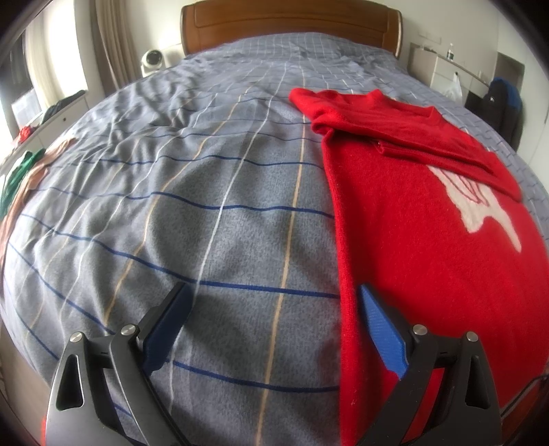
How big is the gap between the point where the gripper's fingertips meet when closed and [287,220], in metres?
0.040

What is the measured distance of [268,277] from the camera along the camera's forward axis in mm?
110

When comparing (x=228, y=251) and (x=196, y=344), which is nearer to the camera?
(x=196, y=344)

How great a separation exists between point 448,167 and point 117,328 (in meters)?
0.313

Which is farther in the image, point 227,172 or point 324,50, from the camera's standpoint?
point 324,50

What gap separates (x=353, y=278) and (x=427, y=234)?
68 millimetres

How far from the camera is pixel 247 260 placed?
11.6 centimetres

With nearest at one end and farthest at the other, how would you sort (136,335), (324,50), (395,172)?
(136,335) → (395,172) → (324,50)

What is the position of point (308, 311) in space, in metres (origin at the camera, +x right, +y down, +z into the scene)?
(0.018, 0.041, 0.098)

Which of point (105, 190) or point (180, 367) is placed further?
point (105, 190)

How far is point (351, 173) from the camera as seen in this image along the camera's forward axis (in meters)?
0.159

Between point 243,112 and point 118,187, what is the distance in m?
0.181

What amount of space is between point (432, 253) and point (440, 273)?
16mm

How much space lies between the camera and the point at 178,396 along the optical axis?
0.074 m

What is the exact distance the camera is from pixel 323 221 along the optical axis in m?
0.129

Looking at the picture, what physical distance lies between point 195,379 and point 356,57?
4.940 feet

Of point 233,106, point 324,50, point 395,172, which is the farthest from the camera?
point 324,50

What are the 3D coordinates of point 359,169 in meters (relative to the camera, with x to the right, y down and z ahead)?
(0.072, -0.048, 0.162)

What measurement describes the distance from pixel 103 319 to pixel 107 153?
221mm

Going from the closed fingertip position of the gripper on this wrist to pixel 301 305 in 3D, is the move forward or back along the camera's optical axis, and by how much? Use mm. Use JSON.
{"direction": "back", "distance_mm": 30}

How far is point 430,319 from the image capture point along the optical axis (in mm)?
85

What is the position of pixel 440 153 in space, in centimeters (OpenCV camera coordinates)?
(19.1, -8.5, 17.5)

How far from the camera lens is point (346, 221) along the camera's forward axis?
125mm

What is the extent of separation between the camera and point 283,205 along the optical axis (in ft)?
0.458

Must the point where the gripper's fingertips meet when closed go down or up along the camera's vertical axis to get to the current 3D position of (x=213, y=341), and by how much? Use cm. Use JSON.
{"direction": "down", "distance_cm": 2.0}

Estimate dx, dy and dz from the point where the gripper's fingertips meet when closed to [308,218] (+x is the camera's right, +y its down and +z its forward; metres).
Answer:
(0.023, -0.041, 0.002)

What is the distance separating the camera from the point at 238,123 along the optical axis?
0.230 metres
